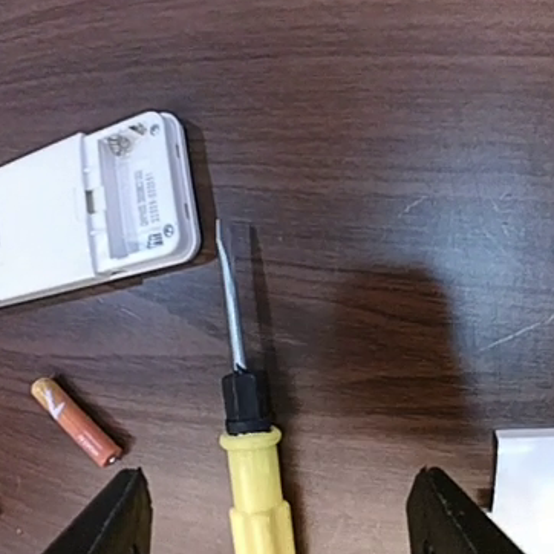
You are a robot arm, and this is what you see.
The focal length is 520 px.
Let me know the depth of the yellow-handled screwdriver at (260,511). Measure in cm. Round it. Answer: 15 centimetres
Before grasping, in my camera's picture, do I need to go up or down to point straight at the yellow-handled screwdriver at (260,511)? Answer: down
